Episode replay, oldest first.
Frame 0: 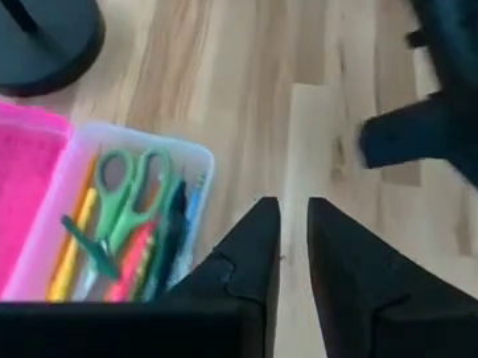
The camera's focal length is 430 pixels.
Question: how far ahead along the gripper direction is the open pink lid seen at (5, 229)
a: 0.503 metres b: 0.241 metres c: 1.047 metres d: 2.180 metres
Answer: b: 0.241 metres

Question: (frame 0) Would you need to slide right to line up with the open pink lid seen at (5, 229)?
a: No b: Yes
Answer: a: No

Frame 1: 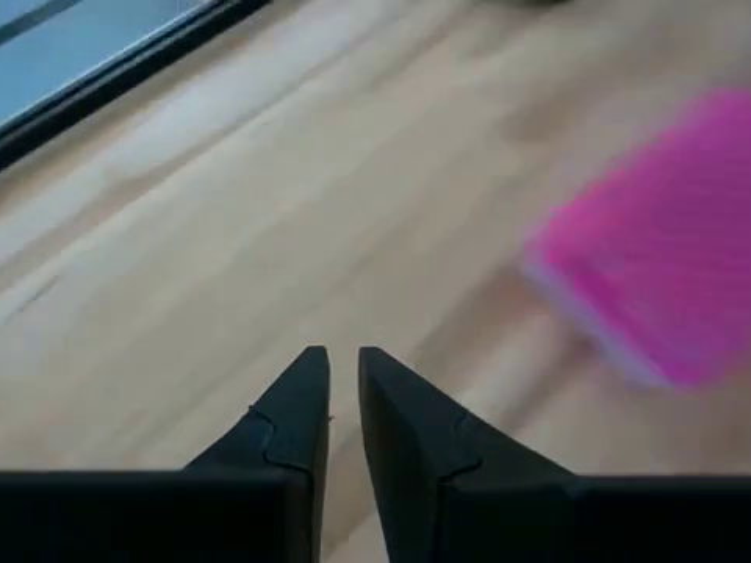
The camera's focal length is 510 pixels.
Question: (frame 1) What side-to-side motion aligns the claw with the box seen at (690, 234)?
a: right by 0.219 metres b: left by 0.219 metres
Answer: a: right by 0.219 metres

